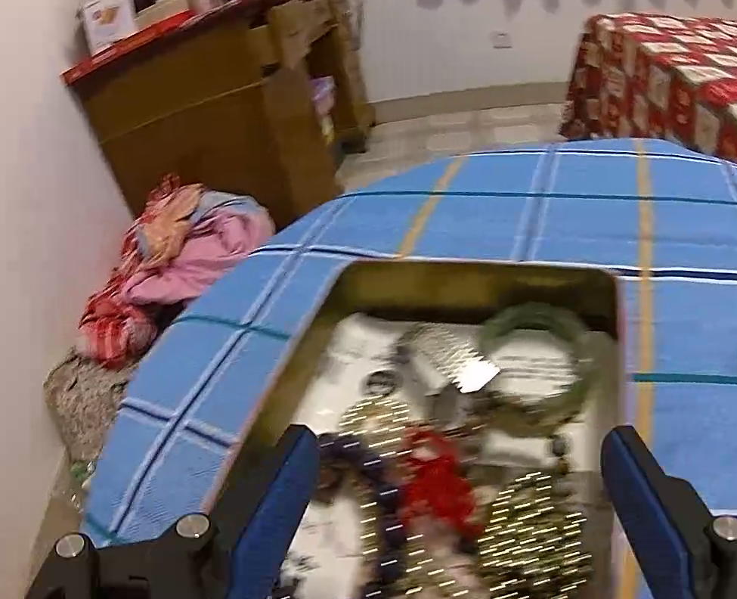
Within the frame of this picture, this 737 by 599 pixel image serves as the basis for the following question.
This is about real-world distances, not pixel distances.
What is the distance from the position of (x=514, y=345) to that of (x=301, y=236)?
0.633 feet

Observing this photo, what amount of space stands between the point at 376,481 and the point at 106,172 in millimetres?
1381

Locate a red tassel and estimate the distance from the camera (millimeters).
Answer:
[439, 483], 161 millimeters

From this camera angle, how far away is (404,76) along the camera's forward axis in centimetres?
207.5

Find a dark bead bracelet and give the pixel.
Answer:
(341, 544)

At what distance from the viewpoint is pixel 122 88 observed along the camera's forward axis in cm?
104.3

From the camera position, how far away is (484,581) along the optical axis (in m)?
0.149

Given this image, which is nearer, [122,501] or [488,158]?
[122,501]

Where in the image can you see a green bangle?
(545,339)

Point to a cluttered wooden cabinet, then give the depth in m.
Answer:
(212, 121), 1.098 m

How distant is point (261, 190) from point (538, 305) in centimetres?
111.4

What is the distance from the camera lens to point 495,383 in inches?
7.25

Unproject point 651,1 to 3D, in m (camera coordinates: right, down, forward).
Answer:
(1.231, -1.432, 1.541)

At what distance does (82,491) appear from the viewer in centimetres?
91.7

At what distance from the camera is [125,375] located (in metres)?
0.998

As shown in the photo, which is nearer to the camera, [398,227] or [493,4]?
[398,227]

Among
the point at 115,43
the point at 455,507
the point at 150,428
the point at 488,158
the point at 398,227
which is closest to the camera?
the point at 455,507

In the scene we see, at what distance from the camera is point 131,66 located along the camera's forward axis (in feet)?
3.273

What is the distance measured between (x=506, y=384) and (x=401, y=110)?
219.1cm

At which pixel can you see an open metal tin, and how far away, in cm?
(475, 272), 23.1 cm

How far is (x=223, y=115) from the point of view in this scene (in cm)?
108.4

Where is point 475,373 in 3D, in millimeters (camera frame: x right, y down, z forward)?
(45, 31, 190)
